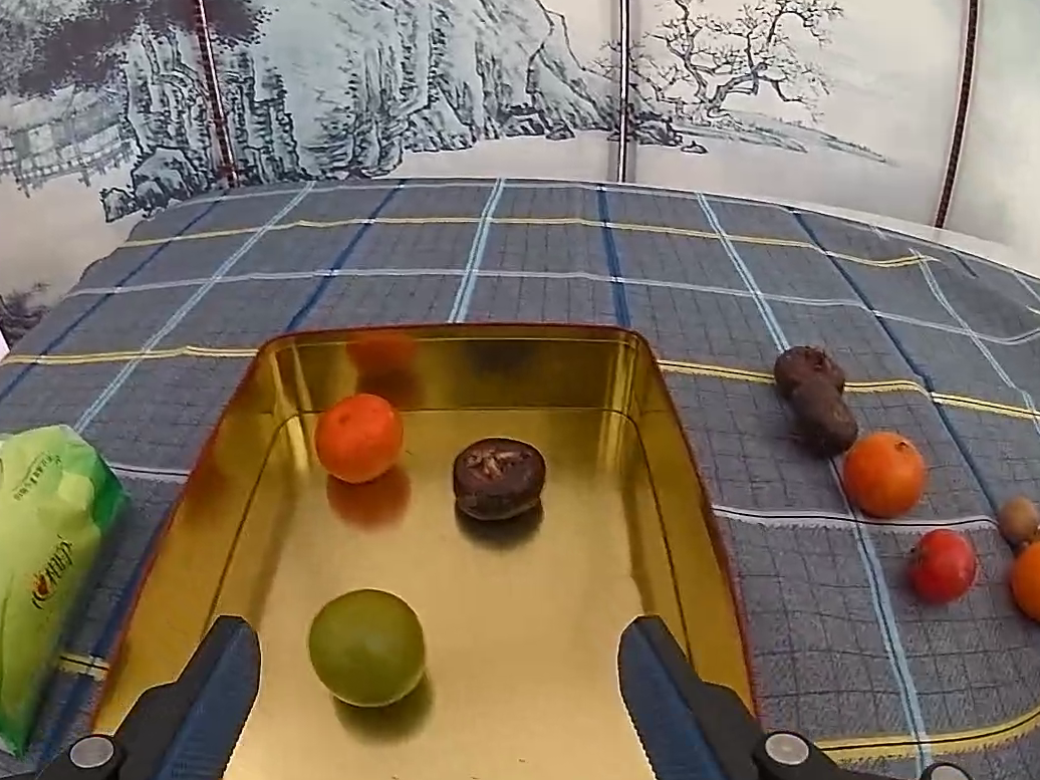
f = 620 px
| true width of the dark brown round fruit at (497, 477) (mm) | 37 |
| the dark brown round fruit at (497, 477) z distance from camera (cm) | 24.1 |
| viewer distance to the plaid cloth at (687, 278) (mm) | 410 |
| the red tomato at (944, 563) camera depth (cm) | 18.5 |
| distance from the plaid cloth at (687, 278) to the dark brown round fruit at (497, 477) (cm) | 26.9 |
